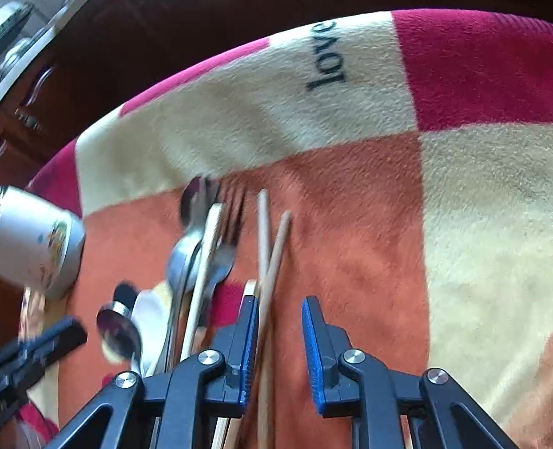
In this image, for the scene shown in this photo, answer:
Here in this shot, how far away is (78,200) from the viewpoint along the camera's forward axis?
267mm

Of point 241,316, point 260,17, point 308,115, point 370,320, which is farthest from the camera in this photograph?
point 260,17

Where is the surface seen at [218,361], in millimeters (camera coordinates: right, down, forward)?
(-17, 41, 73)

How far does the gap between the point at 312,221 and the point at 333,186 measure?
0.076 ft

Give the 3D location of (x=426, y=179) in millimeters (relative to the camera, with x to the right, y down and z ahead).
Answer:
(81, -25, 133)

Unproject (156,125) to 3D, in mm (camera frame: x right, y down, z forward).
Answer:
(-99, -84, 203)

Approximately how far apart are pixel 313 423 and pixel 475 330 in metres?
0.09

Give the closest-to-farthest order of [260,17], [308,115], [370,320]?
[370,320] < [308,115] < [260,17]

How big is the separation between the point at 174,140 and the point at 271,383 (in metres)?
0.18

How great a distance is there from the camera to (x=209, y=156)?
0.616 feet

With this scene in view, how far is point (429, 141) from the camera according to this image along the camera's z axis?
0.13 meters

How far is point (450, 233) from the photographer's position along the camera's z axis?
4.83 inches

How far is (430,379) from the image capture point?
0.06 m

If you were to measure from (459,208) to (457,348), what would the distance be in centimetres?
7.2

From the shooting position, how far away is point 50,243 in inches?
8.34

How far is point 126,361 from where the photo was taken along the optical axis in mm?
170

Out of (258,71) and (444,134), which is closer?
(444,134)

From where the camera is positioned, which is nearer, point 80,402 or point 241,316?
point 241,316

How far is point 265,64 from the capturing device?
6.39 inches

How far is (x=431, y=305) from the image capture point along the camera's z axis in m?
0.11

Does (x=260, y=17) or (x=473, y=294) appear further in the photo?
(x=260, y=17)

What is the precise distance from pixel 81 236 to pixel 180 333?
19.8 centimetres

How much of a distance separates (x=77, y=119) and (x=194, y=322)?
3.381 feet
